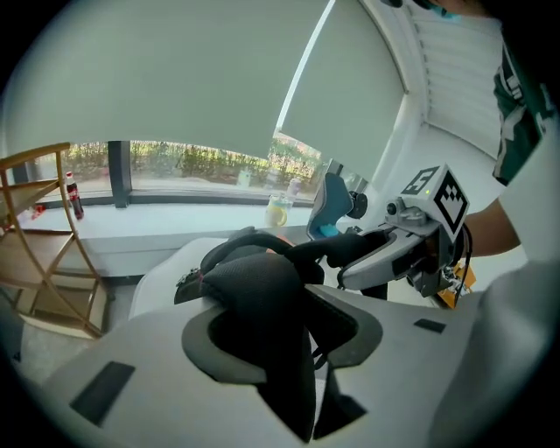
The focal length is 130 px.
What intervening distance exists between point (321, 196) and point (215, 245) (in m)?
0.689

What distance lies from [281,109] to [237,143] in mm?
343

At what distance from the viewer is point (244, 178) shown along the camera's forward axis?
104.2 cm

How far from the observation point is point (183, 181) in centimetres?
78.6

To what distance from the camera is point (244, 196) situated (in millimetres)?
1014

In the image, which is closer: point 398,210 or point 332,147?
point 398,210

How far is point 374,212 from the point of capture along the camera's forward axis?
6.396 feet

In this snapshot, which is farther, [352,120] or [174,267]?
[352,120]

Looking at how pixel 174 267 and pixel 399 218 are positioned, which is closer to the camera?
pixel 399 218

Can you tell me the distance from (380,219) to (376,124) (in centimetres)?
145.6

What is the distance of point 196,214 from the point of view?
2.318 feet

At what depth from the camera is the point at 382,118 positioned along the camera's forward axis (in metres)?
1.190

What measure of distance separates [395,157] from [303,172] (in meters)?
1.657

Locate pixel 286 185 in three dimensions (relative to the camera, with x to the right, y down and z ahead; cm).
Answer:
(7.4, -34.7, 131.0)

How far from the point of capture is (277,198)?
87.2 cm

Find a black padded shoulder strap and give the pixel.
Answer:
[270,315]

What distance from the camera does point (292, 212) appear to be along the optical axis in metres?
1.228

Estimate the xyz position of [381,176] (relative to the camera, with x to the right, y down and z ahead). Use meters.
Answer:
(1.655, -0.708, 1.760)
